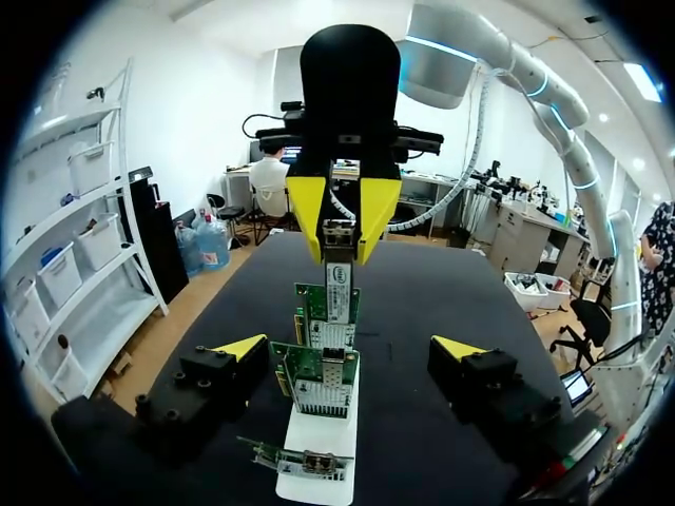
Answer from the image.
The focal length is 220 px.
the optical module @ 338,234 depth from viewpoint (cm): 13
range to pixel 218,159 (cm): 219
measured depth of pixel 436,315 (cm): 39
